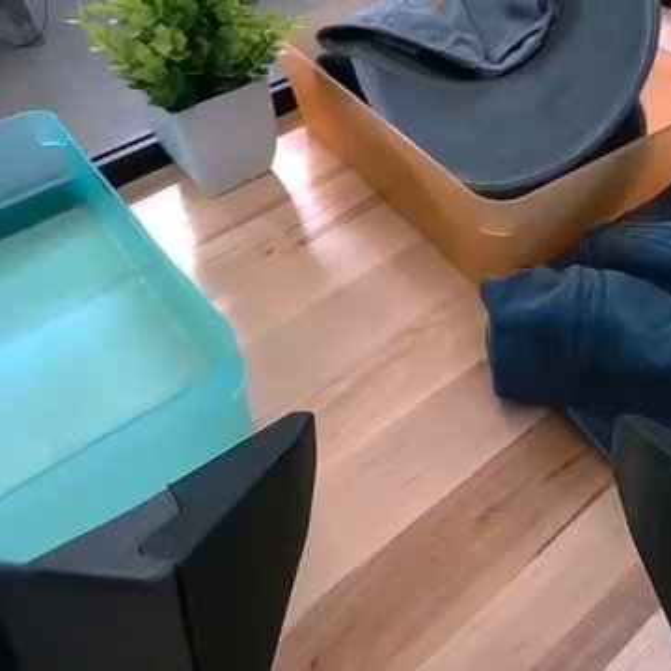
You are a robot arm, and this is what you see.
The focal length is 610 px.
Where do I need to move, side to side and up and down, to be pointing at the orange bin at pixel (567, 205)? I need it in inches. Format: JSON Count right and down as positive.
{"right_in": 2.7, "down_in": -0.5}
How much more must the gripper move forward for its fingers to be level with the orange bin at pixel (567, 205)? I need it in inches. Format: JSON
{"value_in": 9.0}
